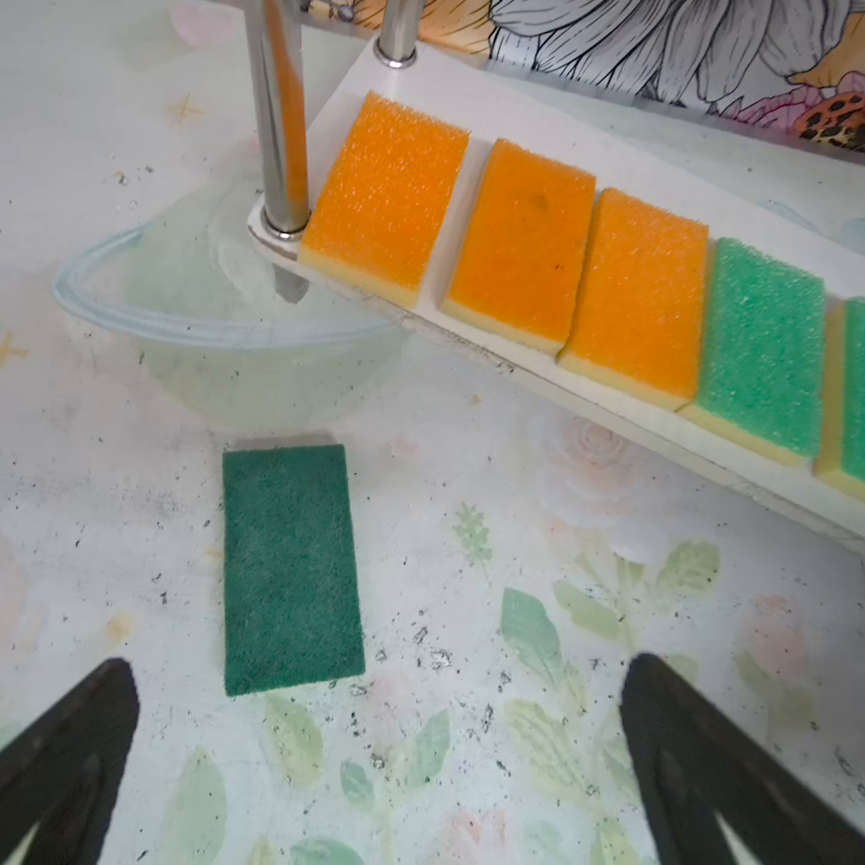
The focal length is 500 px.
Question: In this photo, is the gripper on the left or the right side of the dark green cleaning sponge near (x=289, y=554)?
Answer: right

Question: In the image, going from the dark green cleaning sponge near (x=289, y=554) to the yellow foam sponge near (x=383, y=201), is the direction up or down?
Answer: up

